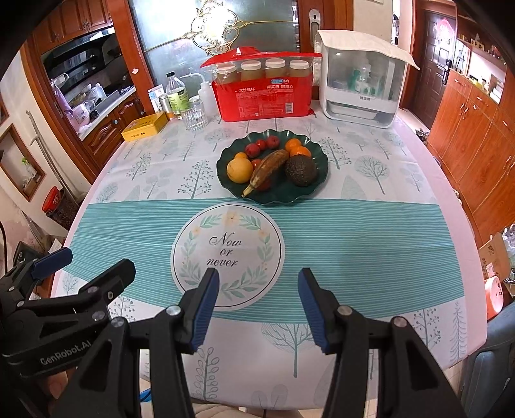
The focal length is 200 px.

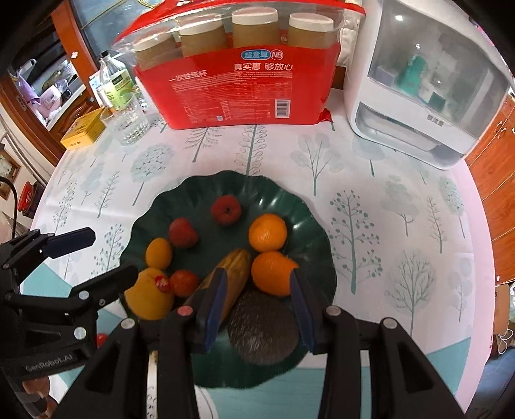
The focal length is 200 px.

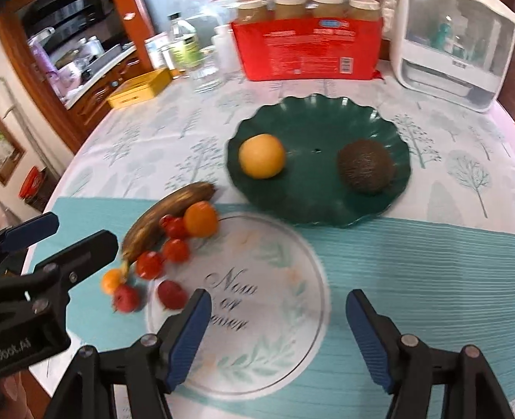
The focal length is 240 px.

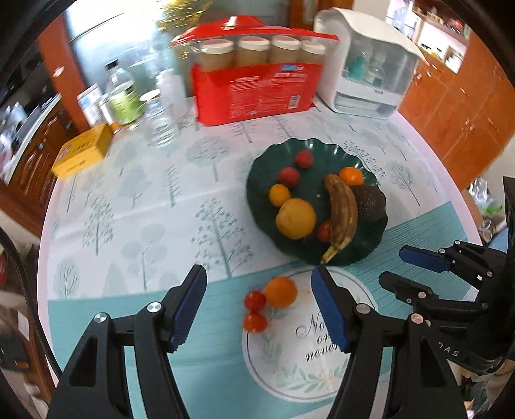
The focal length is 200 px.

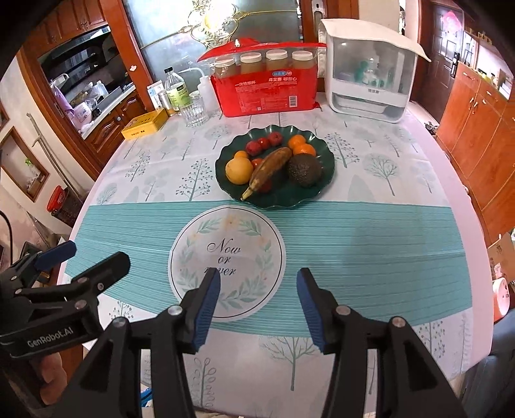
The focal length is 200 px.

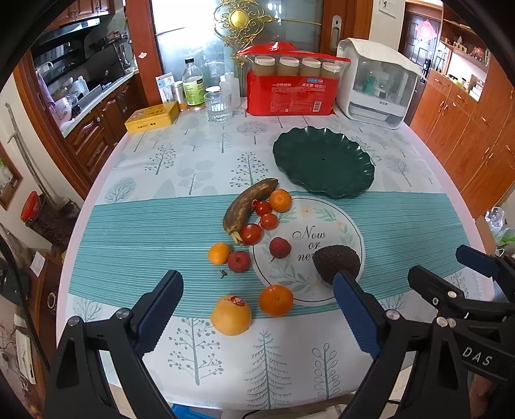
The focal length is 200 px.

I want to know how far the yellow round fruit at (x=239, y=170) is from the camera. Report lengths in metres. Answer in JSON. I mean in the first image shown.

{"estimate_m": 0.371}

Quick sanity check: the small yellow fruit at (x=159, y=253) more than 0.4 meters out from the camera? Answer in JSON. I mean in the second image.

{"estimate": false}

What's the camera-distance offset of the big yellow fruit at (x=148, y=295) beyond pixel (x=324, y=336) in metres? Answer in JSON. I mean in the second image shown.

{"estimate_m": 0.088}

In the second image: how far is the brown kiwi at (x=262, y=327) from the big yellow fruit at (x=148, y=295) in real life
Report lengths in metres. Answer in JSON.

{"estimate_m": 0.108}

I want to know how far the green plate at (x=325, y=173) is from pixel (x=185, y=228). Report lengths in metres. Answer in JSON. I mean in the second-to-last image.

{"estimate_m": 0.282}

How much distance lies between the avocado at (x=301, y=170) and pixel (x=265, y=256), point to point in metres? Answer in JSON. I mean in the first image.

{"estimate_m": 0.166}

